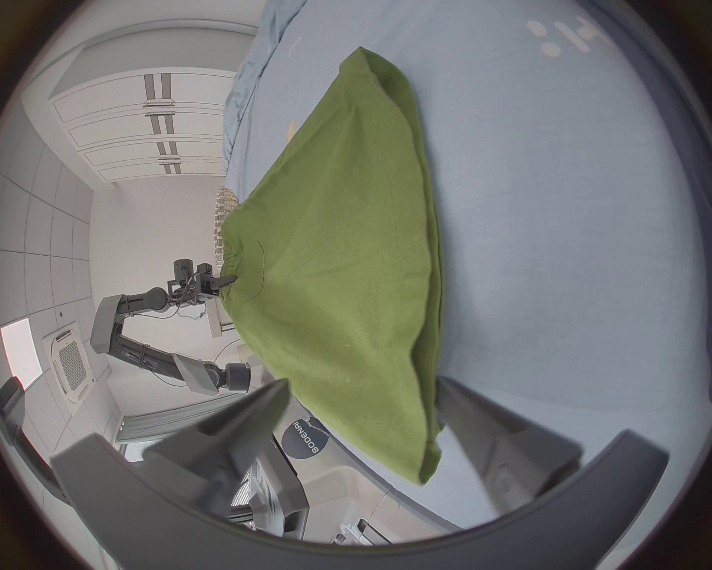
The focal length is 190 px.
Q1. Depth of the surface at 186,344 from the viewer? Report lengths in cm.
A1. 232.2 centimeters

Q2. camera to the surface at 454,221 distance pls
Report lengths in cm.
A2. 8.4 centimeters

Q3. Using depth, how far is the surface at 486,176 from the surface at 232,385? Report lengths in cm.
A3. 60.8 centimeters

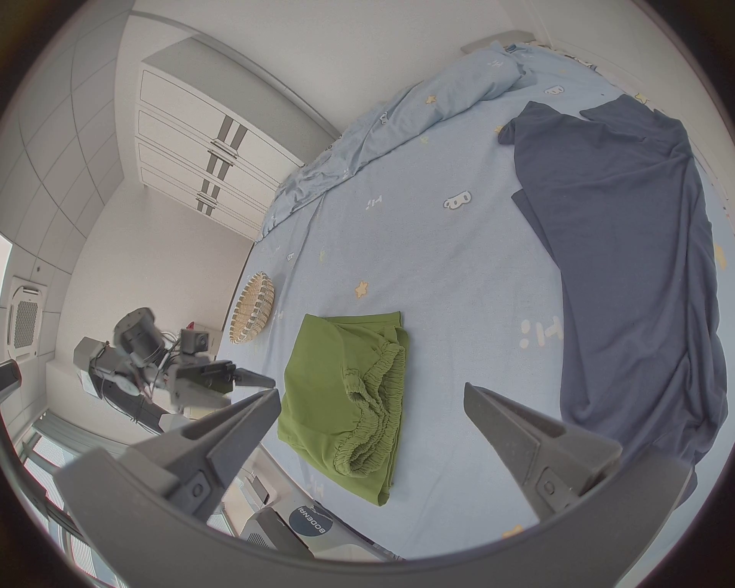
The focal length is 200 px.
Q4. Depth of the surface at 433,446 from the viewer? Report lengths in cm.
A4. 20.1 centimeters

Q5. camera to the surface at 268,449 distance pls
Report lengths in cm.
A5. 39.6 centimeters

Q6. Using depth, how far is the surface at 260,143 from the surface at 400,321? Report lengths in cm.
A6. 152.0 centimeters

